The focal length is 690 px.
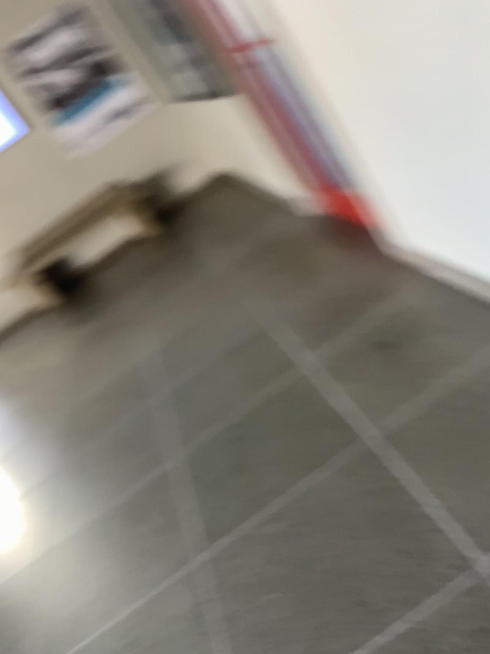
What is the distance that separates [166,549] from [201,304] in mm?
2047

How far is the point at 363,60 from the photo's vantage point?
208 cm

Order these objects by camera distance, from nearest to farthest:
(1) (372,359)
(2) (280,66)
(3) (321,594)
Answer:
(3) (321,594), (1) (372,359), (2) (280,66)

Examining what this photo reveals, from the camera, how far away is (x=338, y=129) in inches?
107

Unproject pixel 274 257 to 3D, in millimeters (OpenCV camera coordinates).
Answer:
(178, -422, 4150)

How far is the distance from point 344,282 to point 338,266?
0.23 meters

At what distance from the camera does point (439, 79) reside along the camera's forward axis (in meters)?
1.74

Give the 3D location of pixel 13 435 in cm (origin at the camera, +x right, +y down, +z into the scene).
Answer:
(-149, 70, 438)

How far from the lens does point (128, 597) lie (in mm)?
2304

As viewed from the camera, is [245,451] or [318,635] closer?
[318,635]

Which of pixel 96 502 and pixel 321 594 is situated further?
pixel 96 502

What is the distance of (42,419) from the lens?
4.32 meters

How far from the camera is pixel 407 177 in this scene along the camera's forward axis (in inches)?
94.4

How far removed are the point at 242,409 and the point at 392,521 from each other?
1.07 metres

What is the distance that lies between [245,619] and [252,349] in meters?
1.54

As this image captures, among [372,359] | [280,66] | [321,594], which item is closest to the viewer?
[321,594]

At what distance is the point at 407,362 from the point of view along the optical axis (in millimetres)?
2452

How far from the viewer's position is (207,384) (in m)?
3.25

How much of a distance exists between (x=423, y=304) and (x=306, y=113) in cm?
96

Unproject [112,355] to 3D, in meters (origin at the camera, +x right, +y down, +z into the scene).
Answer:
(-0.87, 0.19, 4.47)

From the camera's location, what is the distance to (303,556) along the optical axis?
6.51 feet

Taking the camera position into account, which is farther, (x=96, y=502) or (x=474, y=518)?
(x=96, y=502)

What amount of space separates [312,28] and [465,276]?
1.02m
